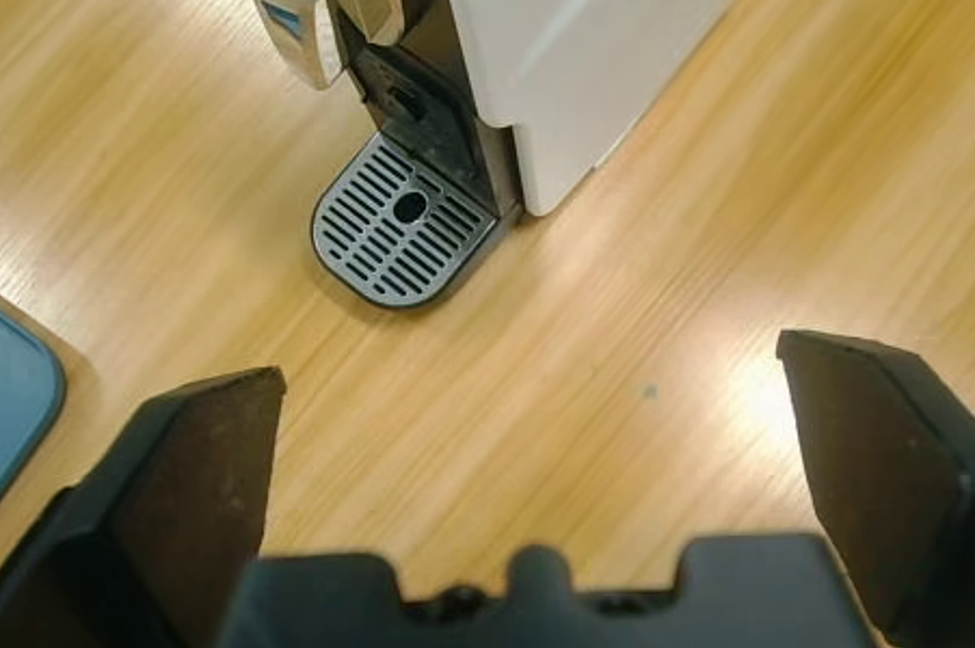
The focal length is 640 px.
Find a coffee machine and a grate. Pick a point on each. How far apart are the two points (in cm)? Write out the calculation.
Coffee machine: pixel (509, 3), depth ~ 19.7 cm
Grate: pixel (398, 232), depth ~ 33.4 cm
Difference in the image plane ~ 7.1 cm
Depth difference = 33.4 - 19.7 = 13.7 cm
Total distance = sqrt(difference in the image plane**2 + depth difference**2) = sqrt(7.1**2 + 13.7**2) = 15.4 cm
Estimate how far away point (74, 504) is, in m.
0.076
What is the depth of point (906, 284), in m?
0.338
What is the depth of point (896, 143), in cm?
35.0
